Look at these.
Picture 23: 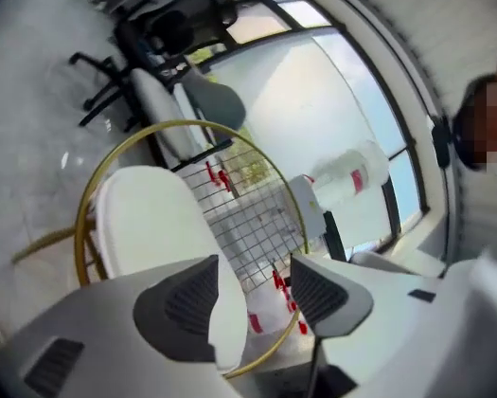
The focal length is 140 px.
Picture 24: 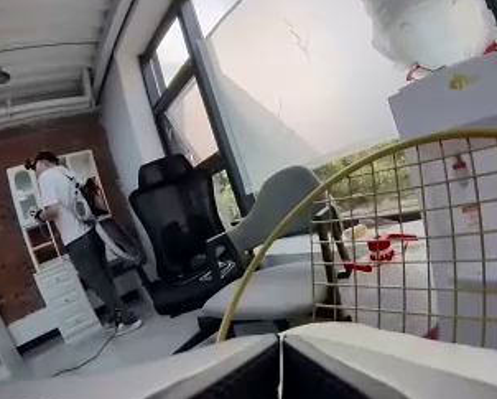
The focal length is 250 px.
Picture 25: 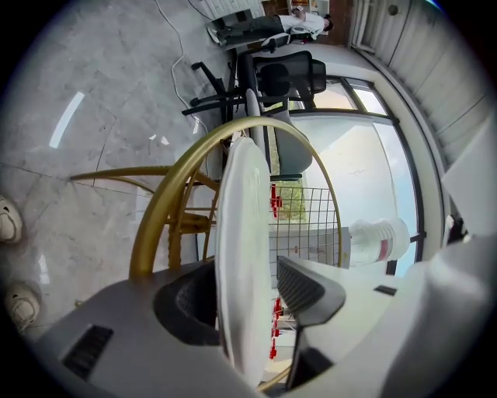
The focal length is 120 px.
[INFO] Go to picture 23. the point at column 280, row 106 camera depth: 1.15 meters.
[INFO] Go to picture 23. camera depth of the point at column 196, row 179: 0.63 meters.
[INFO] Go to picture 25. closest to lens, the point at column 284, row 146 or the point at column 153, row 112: The point at column 153, row 112.
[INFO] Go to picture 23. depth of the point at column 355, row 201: 1.21 meters.
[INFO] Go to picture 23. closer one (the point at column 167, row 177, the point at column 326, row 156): The point at column 167, row 177.
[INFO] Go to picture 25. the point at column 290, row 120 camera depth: 0.72 meters.
